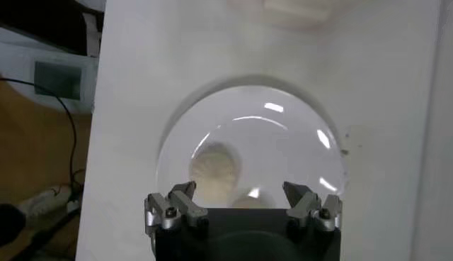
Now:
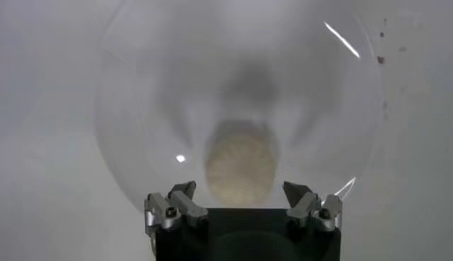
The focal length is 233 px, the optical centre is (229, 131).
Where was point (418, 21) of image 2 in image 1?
[372, 129]
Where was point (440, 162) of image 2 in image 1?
[387, 224]
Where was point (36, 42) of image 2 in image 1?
[122, 129]
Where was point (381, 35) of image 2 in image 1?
[346, 135]
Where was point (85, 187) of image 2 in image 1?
[142, 228]
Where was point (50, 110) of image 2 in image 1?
[125, 174]
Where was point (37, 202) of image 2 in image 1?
[109, 236]
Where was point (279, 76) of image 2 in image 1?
[280, 161]
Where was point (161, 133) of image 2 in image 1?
[198, 194]
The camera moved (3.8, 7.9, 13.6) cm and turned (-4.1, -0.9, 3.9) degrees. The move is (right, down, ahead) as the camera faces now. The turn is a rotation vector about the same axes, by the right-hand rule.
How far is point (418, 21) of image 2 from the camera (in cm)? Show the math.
Match in image 1: (372, 129)
Lens distortion: small
Corrected for the turn = (372, 129) rotated by (4.1, 0.9, -3.9) degrees = (377, 102)
Parallax in y = 102 - 21 = 81 px
Pixels from centre = 102 - 131 = -29 px
Depth = (focal length * move down - pixels from centre * move ahead) / parallax = (233 * 7.9 - (-29) * 13.6) / 81 = (1840.7 - (-394.4)) / 81 = 2235.1 / 81 = 27.6 cm
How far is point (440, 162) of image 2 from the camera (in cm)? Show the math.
Match in image 1: (387, 224)
Lens distortion: small
Corrected for the turn = (387, 224) rotated by (4.1, 0.9, -3.9) degrees = (394, 195)
Parallax in x = 394 - 440 = -46 px
Pixels from centre = 394 - 229 = 165 px
Depth = (focal length * move right - pixels from centre * move ahead) / parallax = (233 * 3.8 - 165 * 13.6) / (-46) = (885.4 - 2244) / (-46) = -1358.6 / (-46) = 29.5 cm
